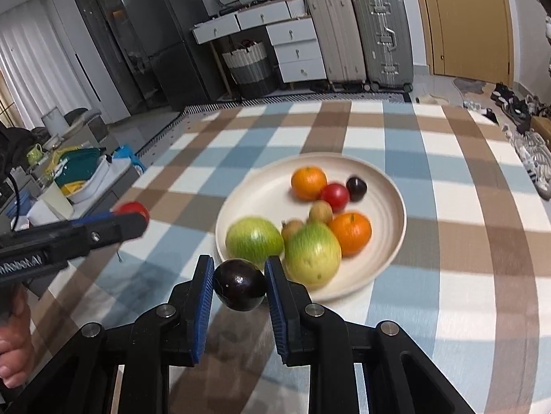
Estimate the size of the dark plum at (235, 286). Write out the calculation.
True size ≈ 2.4 cm
Edge pixels: (219, 299), (259, 269)
Size in pixels = √((259 − 219)² + (299 − 269)²) = 50 px
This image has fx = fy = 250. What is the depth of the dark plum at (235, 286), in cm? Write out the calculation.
Distance = focal length × true size ÷ size in pixels = 250 × 2.4 ÷ 50 = 12.0 cm
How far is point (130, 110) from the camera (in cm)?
281.2
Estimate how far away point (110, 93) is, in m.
2.688
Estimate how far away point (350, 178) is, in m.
0.256
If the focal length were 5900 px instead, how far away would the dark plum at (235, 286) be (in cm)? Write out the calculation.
Distance = focal length × true size ÷ size in pixels = 5900 × 2.4 ÷ 50 = 283.2 cm
